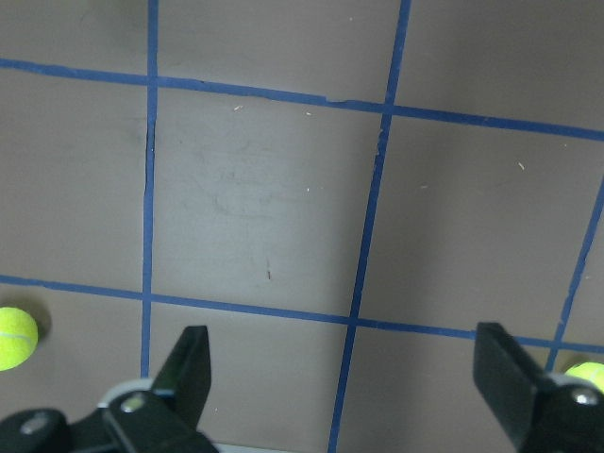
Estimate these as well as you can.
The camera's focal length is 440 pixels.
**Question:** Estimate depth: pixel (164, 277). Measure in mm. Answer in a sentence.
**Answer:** Pixel (164, 277) lies at roughly 499 mm from the camera.

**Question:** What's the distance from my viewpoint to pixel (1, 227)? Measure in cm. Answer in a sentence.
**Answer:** In this image, the depth of pixel (1, 227) is roughly 48.7 cm.

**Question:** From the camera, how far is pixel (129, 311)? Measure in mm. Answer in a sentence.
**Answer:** Relative to the camera, pixel (129, 311) sits at a depth of 511 mm.

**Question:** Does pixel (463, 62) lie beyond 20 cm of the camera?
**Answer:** Yes

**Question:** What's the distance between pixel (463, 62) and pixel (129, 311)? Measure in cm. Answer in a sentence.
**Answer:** The real-world distance between pixel (463, 62) and pixel (129, 311) is approximately 45.1 cm.

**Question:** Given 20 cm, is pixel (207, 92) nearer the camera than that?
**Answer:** No

